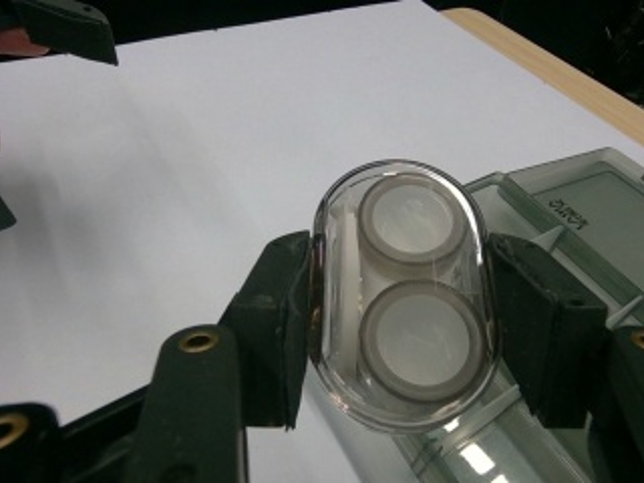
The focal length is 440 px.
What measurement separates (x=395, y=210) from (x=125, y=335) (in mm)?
180

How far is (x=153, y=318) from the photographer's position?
0.745ft

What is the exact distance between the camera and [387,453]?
186 mm

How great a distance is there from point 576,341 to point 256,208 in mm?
231

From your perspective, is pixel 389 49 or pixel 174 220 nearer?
pixel 174 220

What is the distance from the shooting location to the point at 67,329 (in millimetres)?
223

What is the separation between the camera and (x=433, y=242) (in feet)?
0.274

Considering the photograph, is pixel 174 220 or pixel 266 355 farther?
pixel 174 220

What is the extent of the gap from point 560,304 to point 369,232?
36 millimetres

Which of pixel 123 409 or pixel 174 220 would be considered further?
pixel 174 220

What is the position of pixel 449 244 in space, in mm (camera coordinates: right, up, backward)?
(25, -1, -83)

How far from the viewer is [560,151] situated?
0.329 m

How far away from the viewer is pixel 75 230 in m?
0.264

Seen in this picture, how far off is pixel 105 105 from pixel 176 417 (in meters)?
0.348

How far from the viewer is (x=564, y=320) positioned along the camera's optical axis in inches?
2.57

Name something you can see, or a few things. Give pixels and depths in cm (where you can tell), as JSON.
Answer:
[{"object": "clear oval case", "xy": [401, 292]}, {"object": "open lid", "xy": [642, 242], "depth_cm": 26.0}]

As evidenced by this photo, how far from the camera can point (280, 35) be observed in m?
0.431

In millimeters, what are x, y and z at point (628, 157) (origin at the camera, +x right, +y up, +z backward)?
(230, 63, -305)
